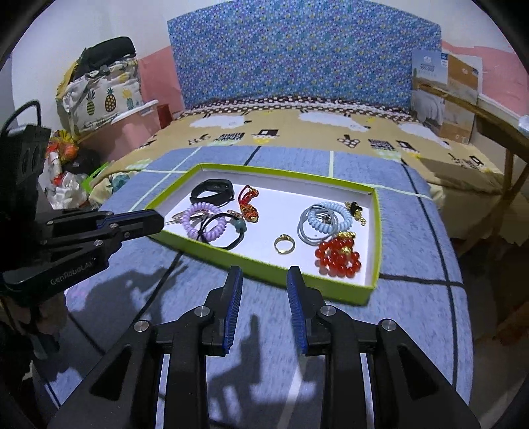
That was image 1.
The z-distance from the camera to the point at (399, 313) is 0.144m.
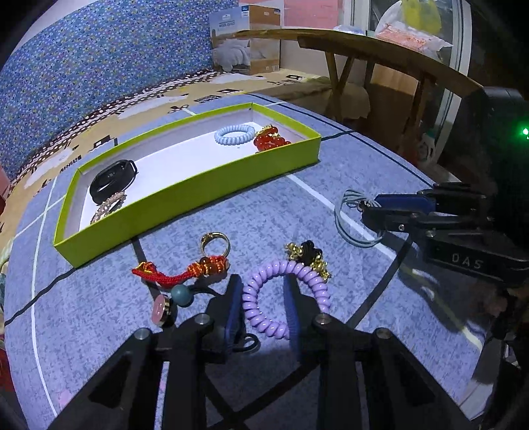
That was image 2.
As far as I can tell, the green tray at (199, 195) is 0.160m from the camera.
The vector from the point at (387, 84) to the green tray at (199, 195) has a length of 1.318m.
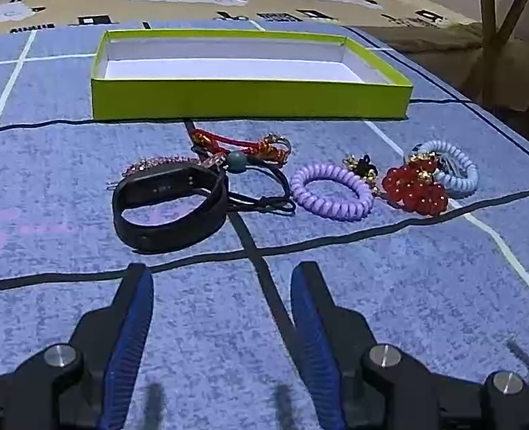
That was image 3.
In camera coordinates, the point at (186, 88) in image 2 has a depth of 0.863m.
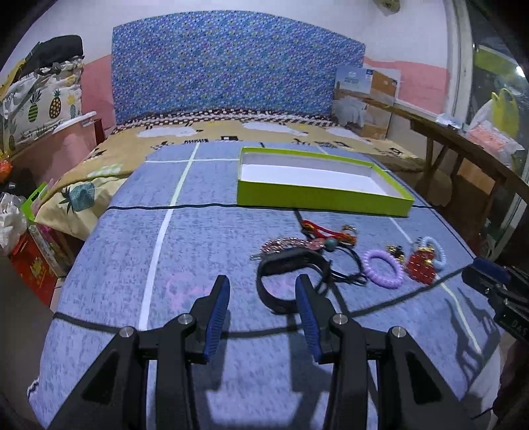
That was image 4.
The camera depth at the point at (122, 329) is 0.063m.
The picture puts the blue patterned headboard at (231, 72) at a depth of 1.102m.
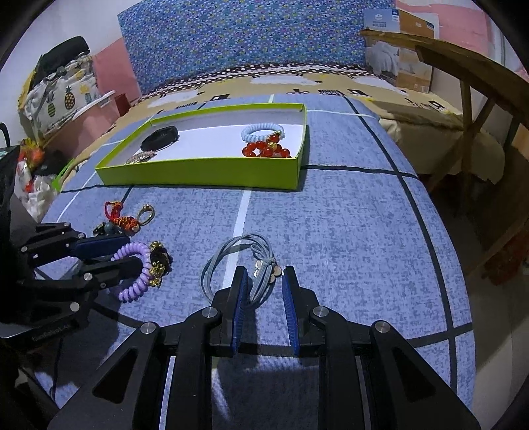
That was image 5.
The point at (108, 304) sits 0.119m from the camera.
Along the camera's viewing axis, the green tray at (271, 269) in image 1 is 0.169m out.
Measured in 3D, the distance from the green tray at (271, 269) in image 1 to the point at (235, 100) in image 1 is 1.436m.
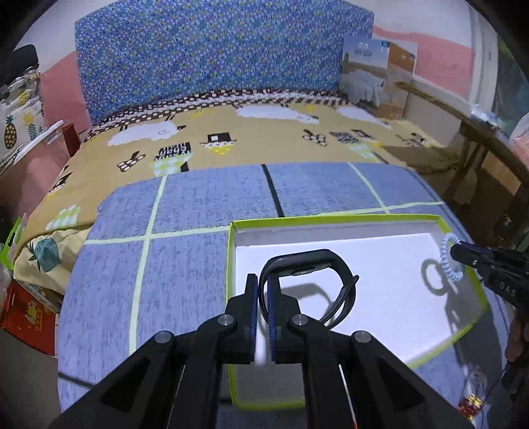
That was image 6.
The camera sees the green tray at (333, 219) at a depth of 0.195m.
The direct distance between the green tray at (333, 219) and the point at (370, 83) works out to 1.214m.
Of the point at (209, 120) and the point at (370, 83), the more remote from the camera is the point at (370, 83).
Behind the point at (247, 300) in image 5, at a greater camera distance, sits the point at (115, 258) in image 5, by 0.029m.
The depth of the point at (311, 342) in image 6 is 0.061m.
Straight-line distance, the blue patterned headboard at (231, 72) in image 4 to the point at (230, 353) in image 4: 1.527m.
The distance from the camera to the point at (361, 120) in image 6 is 0.823m.
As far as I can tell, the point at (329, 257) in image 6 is 0.134m from the camera.
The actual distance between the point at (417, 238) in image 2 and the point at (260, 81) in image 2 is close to 1.078m.
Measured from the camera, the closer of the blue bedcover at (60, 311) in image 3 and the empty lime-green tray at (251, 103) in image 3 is the blue bedcover.
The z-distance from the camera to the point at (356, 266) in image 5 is 0.125m.
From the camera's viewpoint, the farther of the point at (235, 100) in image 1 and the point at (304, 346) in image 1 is the point at (235, 100) in image 1.
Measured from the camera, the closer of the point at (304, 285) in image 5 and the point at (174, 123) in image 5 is the point at (304, 285) in image 5.
